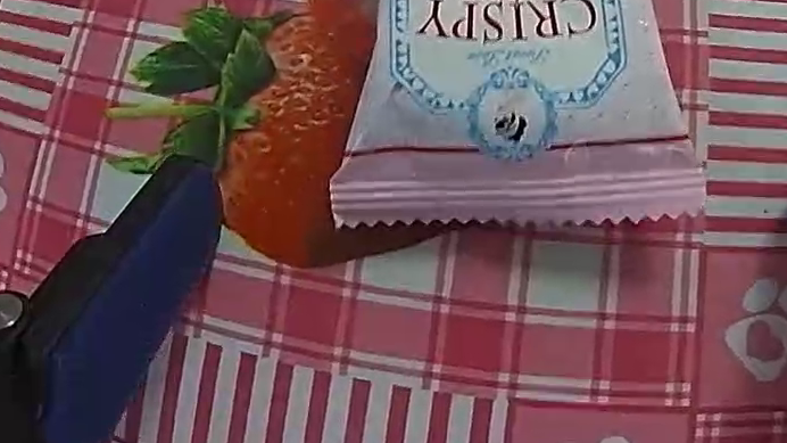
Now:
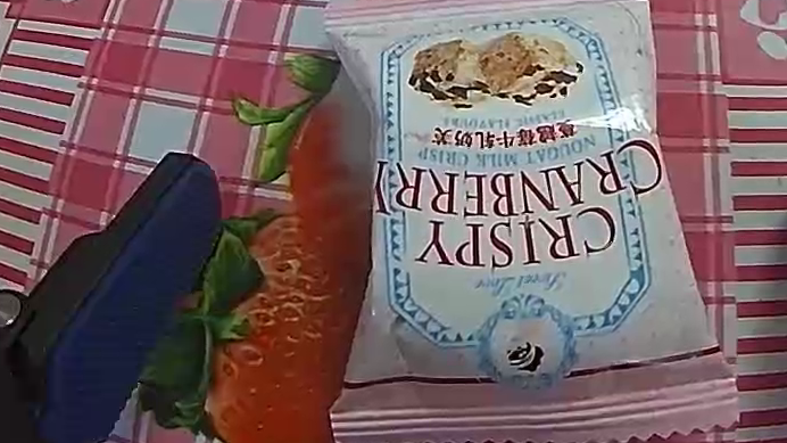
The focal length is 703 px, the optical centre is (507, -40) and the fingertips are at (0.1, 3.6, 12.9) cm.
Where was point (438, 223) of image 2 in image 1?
[438, 1]
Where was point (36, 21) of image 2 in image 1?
out of view
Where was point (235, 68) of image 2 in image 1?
out of view
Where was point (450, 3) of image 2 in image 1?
out of view
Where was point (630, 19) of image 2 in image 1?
out of view
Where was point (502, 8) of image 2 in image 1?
out of view
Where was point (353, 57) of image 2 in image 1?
out of view
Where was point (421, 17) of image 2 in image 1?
out of view
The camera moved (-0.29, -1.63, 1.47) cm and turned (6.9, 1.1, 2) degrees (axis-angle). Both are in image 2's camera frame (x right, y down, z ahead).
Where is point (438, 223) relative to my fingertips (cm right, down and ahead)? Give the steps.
Match in image 1: (438, 1)
Lens distortion: too large to triangulate
Estimated depth ≈ 9.0 cm
Right of the camera = (x − centre x) × depth ÷ focal length = (438 − 507) × 9.0 ÷ 703 = -0.9 cm
Down from the camera = (y − centre y) × depth ÷ focal length = (223 − (-40)) × 9.0 ÷ 703 = 3.4 cm
Offset = (right, down, depth) − fingertips = (-0.9, 3.4, 9.0) − (0.1, 3.6, 12.9) = (-1.0, -0.2, -3.9) cm
Between the fingers? maybe
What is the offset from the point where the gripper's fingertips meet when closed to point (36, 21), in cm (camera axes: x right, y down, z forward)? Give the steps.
Match in image 1: out of view, so can't triangulate
Estimated depth ≈ 12.8 cm
Right of the camera ≈ -10.3 cm
Down from the camera ≈ 1.3 cm
Offset = (right, down, depth) − fingertips = (-10.3, 1.3, 12.8) − (0.1, 3.6, 12.9) = (-10.4, -2.3, -0.1) cm
Between the fingers? no
